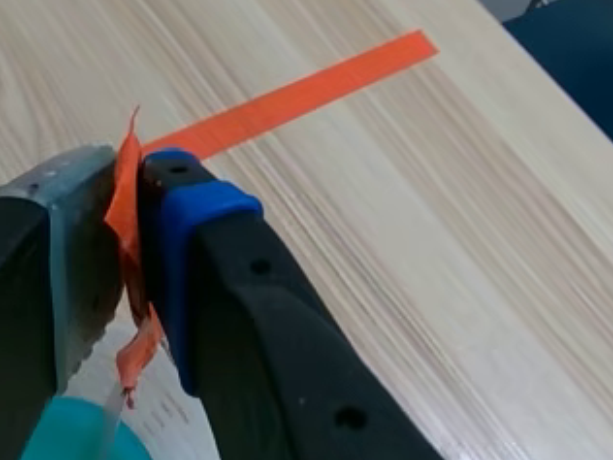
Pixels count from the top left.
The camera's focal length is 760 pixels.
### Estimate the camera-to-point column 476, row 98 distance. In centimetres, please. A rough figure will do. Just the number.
47

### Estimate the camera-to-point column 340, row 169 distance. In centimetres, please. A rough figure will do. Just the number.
41

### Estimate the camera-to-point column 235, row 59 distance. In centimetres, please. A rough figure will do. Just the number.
41

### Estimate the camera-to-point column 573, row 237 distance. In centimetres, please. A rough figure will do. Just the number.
45

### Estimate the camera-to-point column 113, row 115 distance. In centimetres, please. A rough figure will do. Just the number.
37

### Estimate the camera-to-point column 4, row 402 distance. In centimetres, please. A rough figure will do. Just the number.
9

